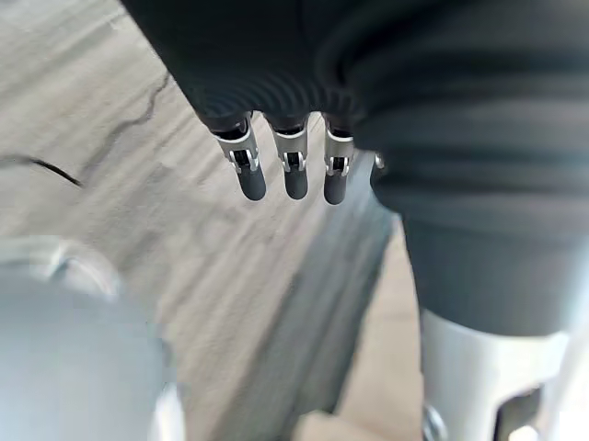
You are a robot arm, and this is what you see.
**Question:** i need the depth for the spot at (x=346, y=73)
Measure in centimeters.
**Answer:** about 5.8 centimeters

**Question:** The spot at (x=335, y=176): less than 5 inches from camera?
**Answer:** no

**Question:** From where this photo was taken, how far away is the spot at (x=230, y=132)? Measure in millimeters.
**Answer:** about 129 millimeters

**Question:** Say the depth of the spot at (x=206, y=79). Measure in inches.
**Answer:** about 2.9 inches

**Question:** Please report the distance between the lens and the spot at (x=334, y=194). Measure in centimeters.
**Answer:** about 18.6 centimeters

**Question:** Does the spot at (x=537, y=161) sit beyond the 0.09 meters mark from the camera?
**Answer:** no

